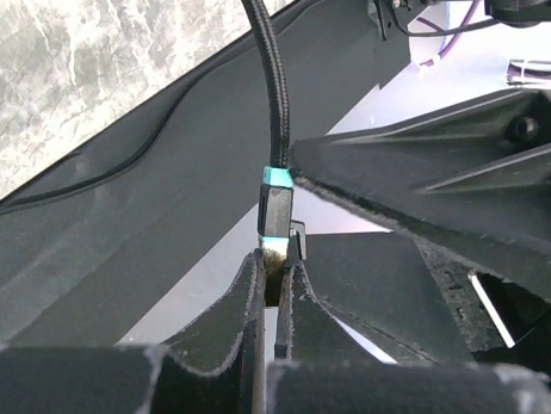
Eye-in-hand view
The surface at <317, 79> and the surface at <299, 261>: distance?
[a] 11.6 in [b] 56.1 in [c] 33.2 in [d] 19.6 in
a
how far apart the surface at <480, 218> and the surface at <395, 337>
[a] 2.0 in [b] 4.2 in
a
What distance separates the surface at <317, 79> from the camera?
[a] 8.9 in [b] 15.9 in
b
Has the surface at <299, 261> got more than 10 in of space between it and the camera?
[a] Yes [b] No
b
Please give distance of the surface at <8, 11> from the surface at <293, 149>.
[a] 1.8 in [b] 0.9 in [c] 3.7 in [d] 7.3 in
d
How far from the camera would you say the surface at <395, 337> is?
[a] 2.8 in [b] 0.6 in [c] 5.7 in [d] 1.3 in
c
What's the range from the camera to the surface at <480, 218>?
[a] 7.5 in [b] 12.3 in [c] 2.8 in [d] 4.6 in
d
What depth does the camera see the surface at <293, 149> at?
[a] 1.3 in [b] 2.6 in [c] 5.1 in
c
